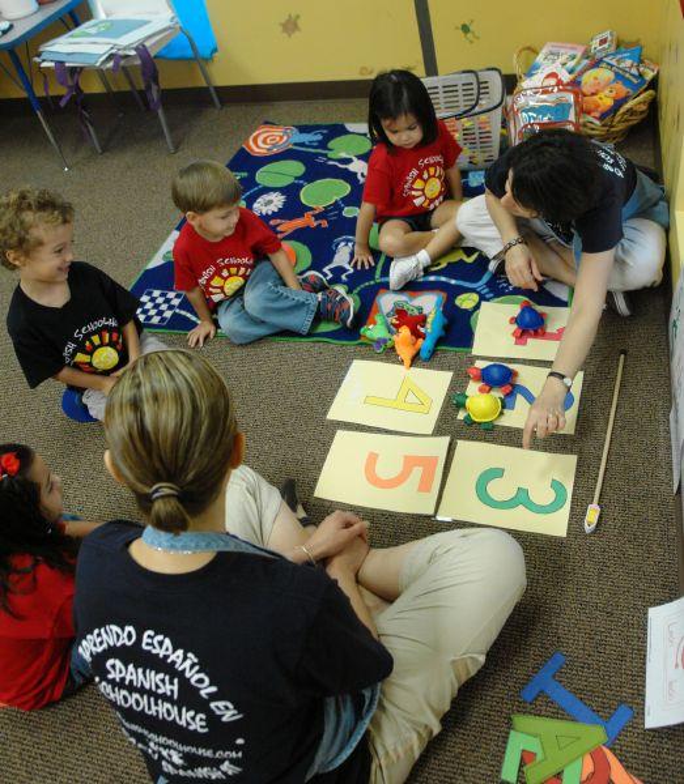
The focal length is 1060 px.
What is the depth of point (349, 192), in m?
3.527
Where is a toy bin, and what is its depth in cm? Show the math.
Position in the image: (586, 124)
Edge pixels: (513, 60), (634, 124)
Size in pixels = √((634 − 513)² + (124 − 60)²) = 137 px
Actual size ≈ 44.0 cm
Depth = focal length × actual size / size in pixels = 1060 × 44.0 / 137 = 340.4 cm
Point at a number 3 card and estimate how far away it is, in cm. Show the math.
Position in the image: (509, 488)
Edge pixels: (446, 481), (572, 495)
Size in pixels = √((572 − 446)² + (495 − 481)²) = 127 px
Actual size ≈ 30.5 cm
Depth = focal length × actual size / size in pixels = 1060 × 30.5 / 127 = 254.6 cm
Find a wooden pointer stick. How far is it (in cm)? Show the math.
Position in the image: (606, 448)
Edge pixels: (589, 532), (624, 349)
Size in pixels = √((624 − 589)² + (532 − 349)²) = 186 px
Actual size ≈ 43.2 cm
Depth = focal length × actual size / size in pixels = 1060 × 43.2 / 186 = 246.2 cm
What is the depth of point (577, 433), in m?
2.622
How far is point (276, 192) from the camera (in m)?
3.633
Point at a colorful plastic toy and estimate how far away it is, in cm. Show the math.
Position in the image: (433, 332)
Edge pixels: (424, 361), (440, 307)
Size in pixels = √((440 − 424)² + (361 − 307)²) = 56 px
Actual size ≈ 15.3 cm
Depth = focal length × actual size / size in pixels = 1060 × 15.3 / 56 = 289.6 cm
